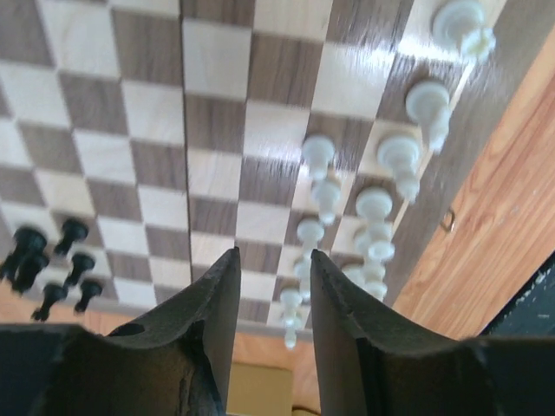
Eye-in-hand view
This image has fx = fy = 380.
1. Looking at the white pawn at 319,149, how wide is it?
0.6 in
